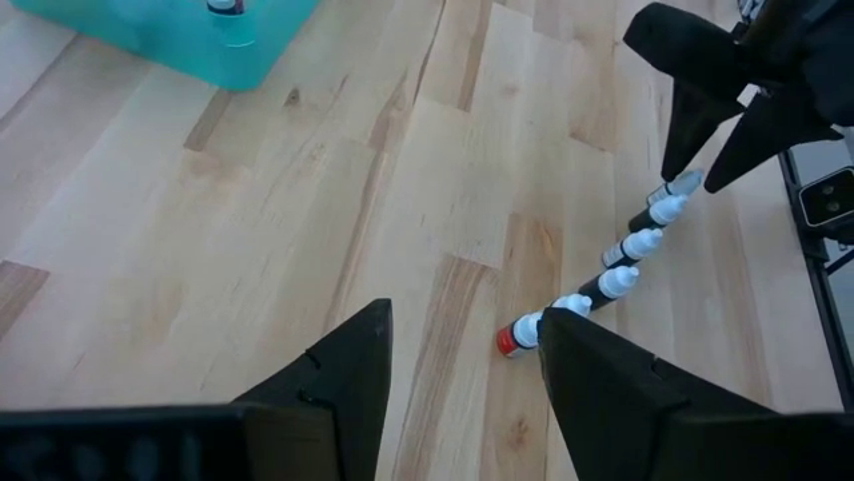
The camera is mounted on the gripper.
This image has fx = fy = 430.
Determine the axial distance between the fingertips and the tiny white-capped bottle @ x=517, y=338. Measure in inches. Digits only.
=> 4.5
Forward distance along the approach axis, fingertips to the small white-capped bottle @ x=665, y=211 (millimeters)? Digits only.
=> 199
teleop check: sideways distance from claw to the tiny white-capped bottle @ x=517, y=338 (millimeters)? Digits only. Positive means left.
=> -38
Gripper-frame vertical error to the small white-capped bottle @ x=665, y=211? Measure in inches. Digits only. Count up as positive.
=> -1.1
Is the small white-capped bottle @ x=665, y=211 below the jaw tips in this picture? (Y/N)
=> N.
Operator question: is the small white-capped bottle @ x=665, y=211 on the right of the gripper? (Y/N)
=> Y.
